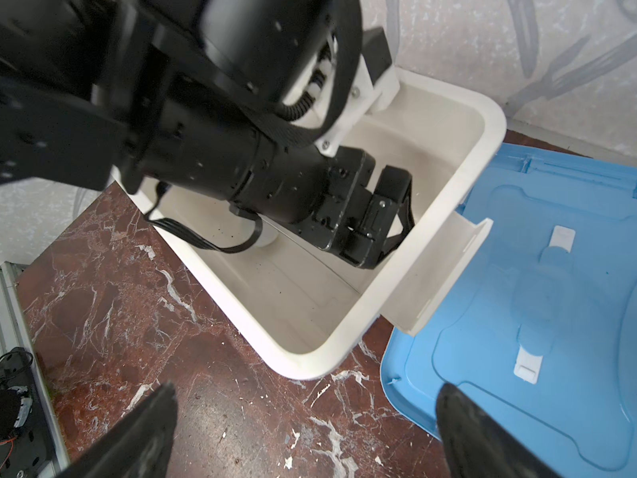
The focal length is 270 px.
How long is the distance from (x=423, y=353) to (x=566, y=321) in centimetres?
14.1

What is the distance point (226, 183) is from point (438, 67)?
0.444 m

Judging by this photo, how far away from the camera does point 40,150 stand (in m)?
0.084

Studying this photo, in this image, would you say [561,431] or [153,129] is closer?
[153,129]

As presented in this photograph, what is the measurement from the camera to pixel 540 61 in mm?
352

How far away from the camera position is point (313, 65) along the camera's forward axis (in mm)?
120

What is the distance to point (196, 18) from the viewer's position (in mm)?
92

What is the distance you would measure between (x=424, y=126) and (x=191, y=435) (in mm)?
409

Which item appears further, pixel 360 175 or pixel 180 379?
pixel 180 379

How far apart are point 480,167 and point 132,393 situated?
1.538 ft

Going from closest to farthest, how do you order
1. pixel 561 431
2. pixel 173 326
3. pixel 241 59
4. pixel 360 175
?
pixel 241 59 < pixel 360 175 < pixel 561 431 < pixel 173 326

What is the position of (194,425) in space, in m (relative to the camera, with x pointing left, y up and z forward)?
(0.153, -0.215, 0.322)

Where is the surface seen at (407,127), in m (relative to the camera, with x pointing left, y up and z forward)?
(-0.083, 0.098, 0.260)

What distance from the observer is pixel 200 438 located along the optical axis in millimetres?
315

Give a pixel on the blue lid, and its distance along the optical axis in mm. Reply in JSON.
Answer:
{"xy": [550, 288], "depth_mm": 299}

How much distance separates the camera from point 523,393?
0.268 metres

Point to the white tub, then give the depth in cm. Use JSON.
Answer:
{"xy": [303, 363], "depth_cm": 15.9}

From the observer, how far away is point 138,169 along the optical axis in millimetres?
109

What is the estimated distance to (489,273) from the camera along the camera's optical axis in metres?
0.317
